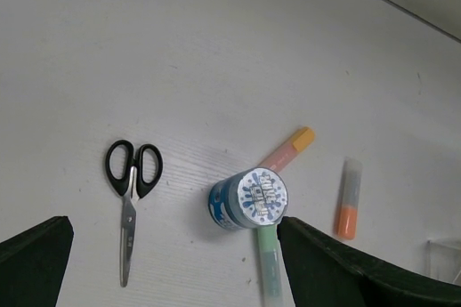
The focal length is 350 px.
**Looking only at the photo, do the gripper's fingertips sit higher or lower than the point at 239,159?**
lower

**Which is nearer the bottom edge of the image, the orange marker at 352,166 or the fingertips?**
the fingertips

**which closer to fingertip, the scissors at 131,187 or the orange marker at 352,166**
the scissors

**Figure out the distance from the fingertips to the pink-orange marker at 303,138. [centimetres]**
about 36.5 cm

